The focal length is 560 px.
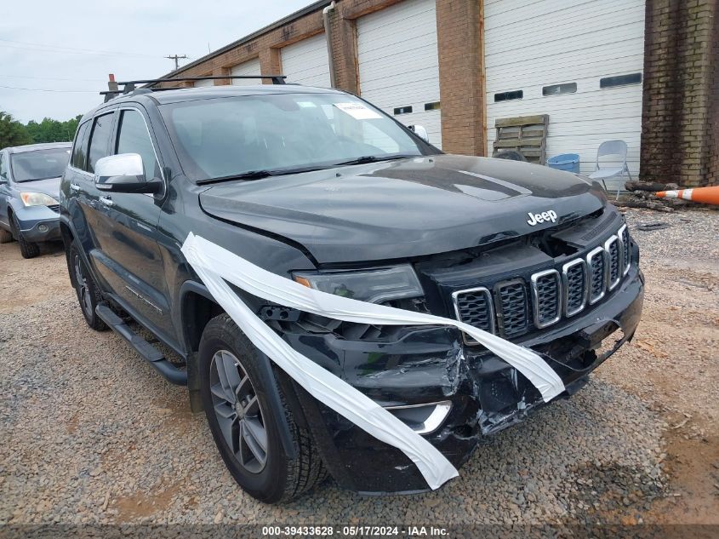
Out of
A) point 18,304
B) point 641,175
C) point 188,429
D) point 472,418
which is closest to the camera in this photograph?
point 472,418

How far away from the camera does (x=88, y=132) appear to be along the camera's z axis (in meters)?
4.53

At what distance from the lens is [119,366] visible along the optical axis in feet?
13.6

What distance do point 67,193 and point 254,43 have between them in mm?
14254

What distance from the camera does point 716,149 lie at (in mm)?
8164

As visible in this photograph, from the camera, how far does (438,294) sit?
6.32ft

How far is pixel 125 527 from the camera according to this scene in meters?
2.40

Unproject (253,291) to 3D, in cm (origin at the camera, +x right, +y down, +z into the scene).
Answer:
(-39, 8, 204)

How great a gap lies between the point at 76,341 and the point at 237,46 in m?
16.2

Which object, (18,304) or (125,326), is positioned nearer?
(125,326)

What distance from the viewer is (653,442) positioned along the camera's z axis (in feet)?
8.75

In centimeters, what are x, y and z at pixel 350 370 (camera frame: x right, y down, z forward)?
(-3, 33, 182)

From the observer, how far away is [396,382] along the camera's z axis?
1.80 m

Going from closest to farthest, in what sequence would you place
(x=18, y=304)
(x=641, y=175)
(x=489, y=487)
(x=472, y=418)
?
(x=472, y=418) → (x=489, y=487) → (x=18, y=304) → (x=641, y=175)

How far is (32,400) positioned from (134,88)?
2.25 m

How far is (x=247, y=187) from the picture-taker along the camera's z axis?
2.61m

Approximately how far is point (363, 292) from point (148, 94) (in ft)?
7.60

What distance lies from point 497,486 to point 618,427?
2.60 feet

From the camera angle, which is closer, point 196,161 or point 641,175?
point 196,161

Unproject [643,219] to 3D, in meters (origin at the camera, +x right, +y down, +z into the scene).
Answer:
(3.84, -0.68, 7.58)

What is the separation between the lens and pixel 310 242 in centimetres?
198

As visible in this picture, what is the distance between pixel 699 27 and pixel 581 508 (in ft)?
25.2

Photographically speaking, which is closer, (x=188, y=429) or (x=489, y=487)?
(x=489, y=487)
